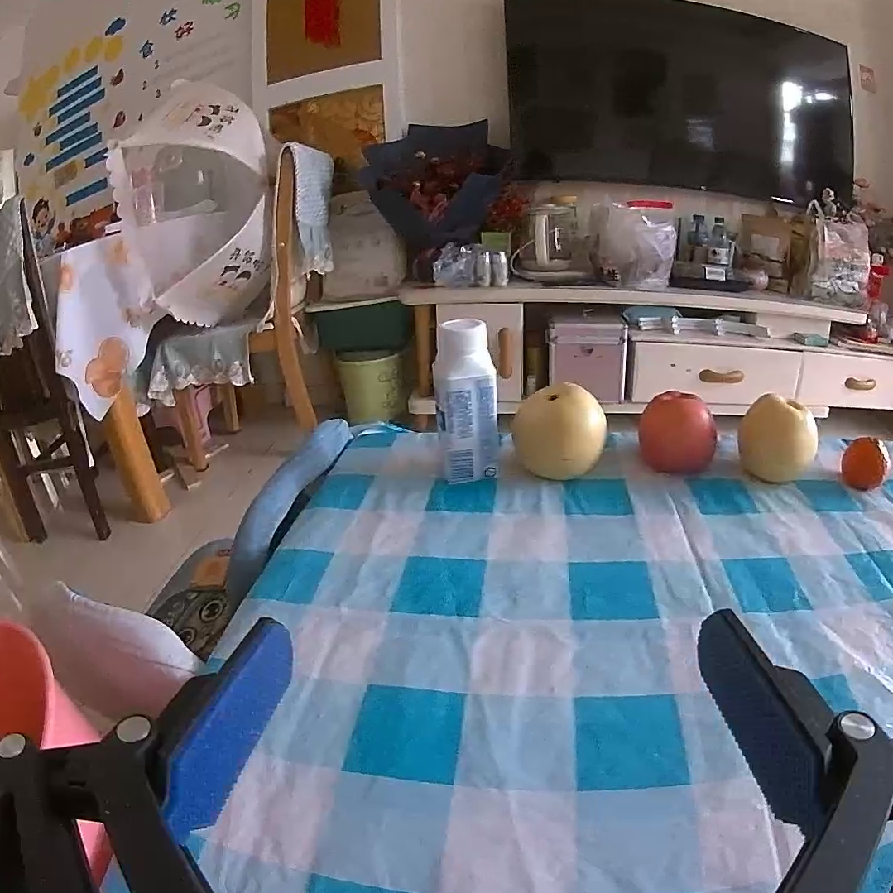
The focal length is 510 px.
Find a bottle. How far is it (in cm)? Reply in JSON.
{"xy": [462, 368], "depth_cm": 39.1}
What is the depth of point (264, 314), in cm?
123.8
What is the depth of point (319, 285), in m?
1.431
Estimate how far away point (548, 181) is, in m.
1.391
